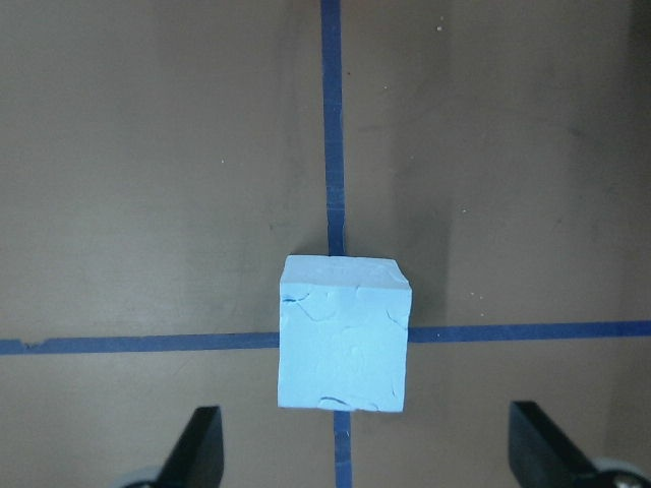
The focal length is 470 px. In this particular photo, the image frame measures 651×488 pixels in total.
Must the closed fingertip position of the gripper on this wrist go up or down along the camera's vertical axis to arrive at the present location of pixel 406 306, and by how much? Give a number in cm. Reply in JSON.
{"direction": "up", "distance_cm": 3.1}

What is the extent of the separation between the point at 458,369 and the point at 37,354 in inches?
9.91

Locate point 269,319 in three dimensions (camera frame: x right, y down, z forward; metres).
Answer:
(-0.034, 0.043, 0.276)

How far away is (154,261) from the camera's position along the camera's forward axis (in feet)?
0.878

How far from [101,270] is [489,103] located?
233mm

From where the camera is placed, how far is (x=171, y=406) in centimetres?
28.8

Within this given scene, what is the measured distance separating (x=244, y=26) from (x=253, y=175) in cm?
7.5

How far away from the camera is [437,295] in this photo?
0.892ft

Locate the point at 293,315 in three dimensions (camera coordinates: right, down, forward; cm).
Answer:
(-1.5, 3.1, 21.2)

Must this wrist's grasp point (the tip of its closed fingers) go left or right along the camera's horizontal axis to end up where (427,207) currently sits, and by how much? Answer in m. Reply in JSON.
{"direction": "right", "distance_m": 0.043}

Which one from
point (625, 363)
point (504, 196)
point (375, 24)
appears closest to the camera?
point (375, 24)

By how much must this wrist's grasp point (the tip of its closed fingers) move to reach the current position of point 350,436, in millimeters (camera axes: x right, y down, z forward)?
(2, 61, 133)

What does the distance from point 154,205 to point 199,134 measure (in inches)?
1.86

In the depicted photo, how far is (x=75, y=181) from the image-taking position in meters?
0.257

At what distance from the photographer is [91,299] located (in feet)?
0.895

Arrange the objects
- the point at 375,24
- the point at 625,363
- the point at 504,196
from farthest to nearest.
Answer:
1. the point at 625,363
2. the point at 504,196
3. the point at 375,24

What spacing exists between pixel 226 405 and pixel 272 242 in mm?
106

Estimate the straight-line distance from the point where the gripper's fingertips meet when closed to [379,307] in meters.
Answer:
0.060

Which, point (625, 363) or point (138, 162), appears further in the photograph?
point (625, 363)

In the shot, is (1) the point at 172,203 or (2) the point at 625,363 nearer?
(1) the point at 172,203

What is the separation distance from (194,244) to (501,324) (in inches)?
7.20

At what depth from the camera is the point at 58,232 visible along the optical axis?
264mm

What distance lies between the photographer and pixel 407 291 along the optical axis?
8.27 inches

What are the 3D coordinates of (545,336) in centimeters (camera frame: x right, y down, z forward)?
(12.9, 5.3, 27.7)

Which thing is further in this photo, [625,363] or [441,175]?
[625,363]

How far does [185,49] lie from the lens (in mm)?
242

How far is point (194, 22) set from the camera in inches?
9.42
